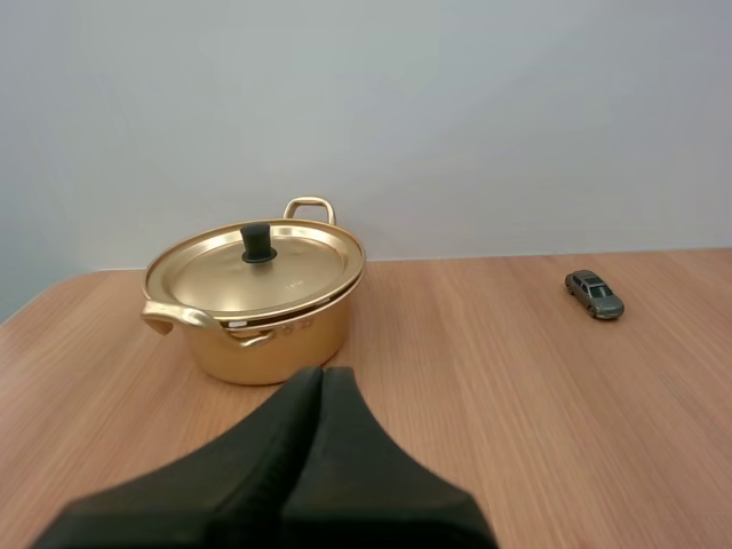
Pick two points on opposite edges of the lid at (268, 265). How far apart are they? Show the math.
True span ≈ 15.2 cm
Opposite edges: (170, 302), (352, 235)
Apparent span = sqrt((352 - 170)^2 + (302 - 235)^2) = 194 px
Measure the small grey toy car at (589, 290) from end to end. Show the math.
True span ≈ 5.6 cm
Opposite edges: (573, 273), (615, 317)
Apparent span = sqrt((615 - 573)^2 + (317 - 273)^2) = 61 px
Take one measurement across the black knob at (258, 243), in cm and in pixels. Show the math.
True span ≈ 2.9 cm
Opposite edges: (257, 223), (259, 262)
Apparent span = sqrt((259 - 257)^2 + (262 - 223)^2) = 39 px
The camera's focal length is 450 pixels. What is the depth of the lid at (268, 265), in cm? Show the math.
Distance from the camera = focal length * true span / apparent span = 450 * 15.2 / 194 = 35.3 cm
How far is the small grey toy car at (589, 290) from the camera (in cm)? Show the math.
Distance from the camera = focal length * true span / apparent span = 450 * 5.6 / 61 = 41.3 cm
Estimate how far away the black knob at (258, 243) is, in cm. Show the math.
Distance from the camera = focal length * true span / apparent span = 450 * 2.9 / 39 = 33.5 cm
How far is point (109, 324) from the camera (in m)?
0.411
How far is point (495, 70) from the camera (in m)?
0.408
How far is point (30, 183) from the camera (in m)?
0.455
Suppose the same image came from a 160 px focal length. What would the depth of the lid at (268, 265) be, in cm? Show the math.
Distance from the camera = focal length * true span / apparent span = 160 * 15.2 / 194 = 12.5 cm
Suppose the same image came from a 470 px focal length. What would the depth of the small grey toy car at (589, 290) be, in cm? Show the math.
Distance from the camera = focal length * true span / apparent span = 470 * 5.6 / 61 = 43.1 cm
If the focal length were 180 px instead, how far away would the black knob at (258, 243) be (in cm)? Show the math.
Distance from the camera = focal length * true span / apparent span = 180 * 2.9 / 39 = 13.4 cm
